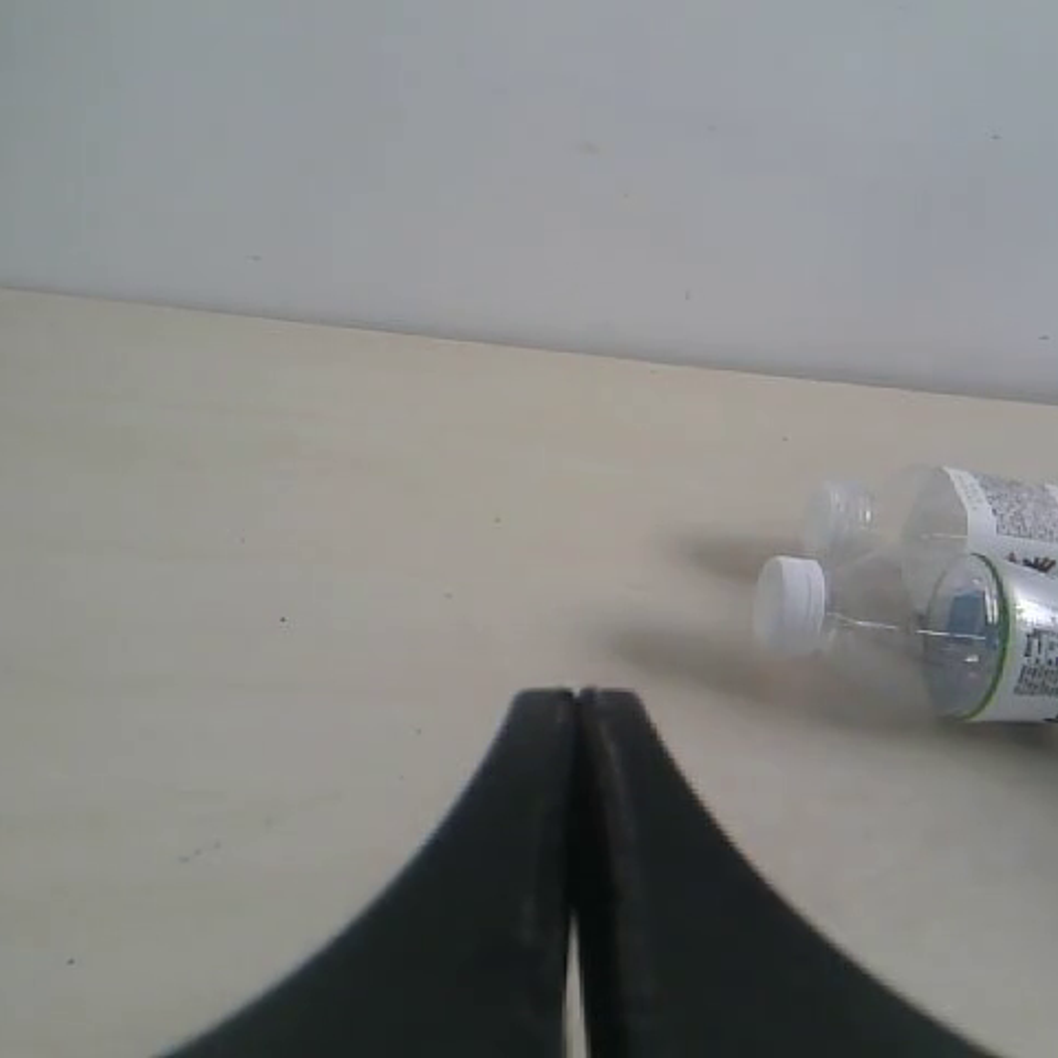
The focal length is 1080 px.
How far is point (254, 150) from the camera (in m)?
0.560
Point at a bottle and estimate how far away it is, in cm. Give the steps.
Position in the image: (1008, 640)
Edges: (1012, 719), (1035, 571)
Size in pixels = √((1035 - 1012)² + (719 - 571)²) = 150 px
Real size ≈ 6.1 cm
Distance from the camera = focal length · real size / size in pixels = 1080 · 6.1 / 150 = 43.9 cm
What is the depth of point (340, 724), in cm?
39.4
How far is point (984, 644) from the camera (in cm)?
43.1
